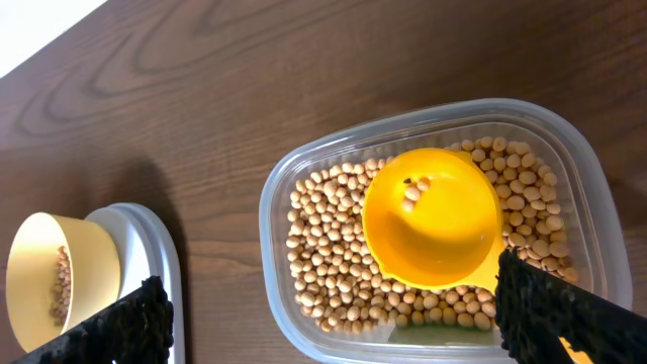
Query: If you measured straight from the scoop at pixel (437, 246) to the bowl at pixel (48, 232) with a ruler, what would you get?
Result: about 13.1 in
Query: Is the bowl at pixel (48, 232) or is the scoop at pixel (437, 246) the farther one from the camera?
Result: the bowl
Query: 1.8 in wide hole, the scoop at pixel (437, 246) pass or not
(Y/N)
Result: N
